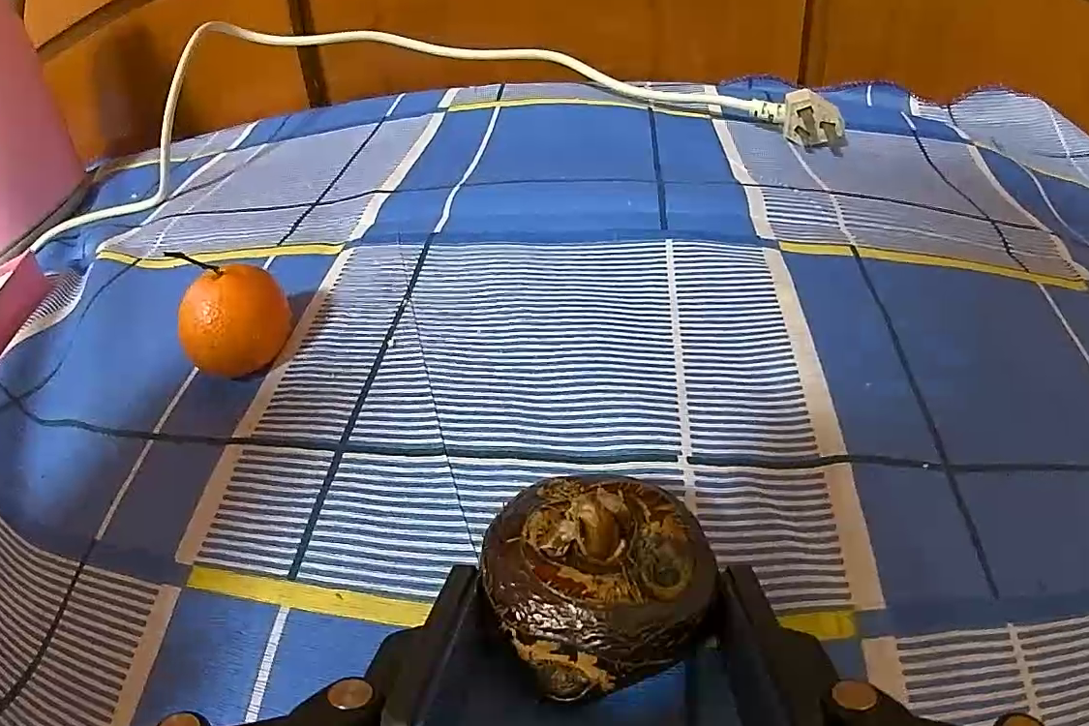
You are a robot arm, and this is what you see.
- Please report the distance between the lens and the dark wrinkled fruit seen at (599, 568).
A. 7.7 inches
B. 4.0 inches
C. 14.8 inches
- B.
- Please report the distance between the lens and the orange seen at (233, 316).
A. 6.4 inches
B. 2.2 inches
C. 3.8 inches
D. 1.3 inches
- A.
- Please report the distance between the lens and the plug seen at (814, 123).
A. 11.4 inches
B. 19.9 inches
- A.
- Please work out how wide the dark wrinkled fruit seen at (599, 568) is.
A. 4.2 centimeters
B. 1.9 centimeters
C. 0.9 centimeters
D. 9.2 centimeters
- A.
